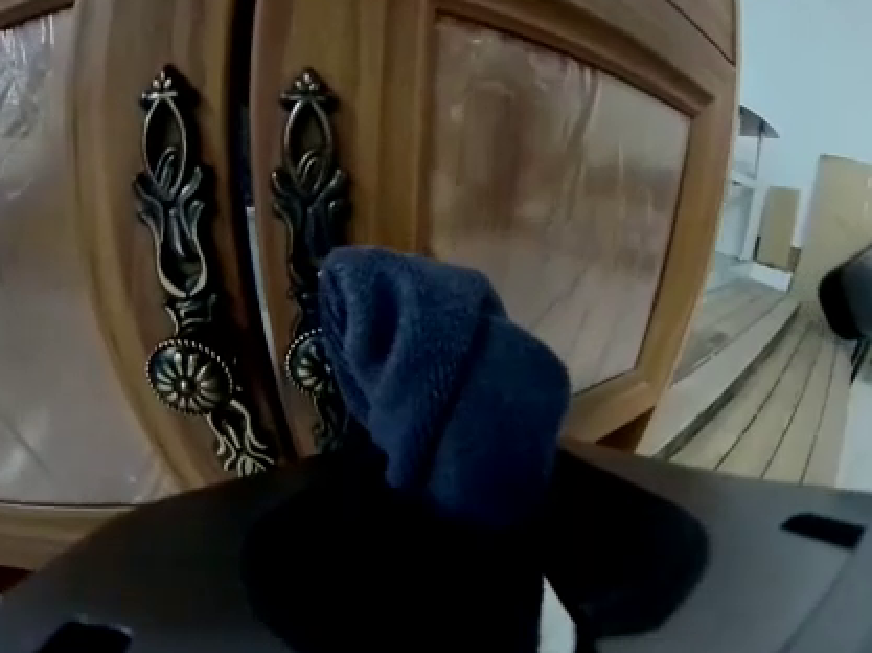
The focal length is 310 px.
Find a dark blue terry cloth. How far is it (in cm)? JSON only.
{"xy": [463, 400], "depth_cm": 7.2}
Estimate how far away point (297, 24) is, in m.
0.061
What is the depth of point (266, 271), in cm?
7.7
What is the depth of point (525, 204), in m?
0.120
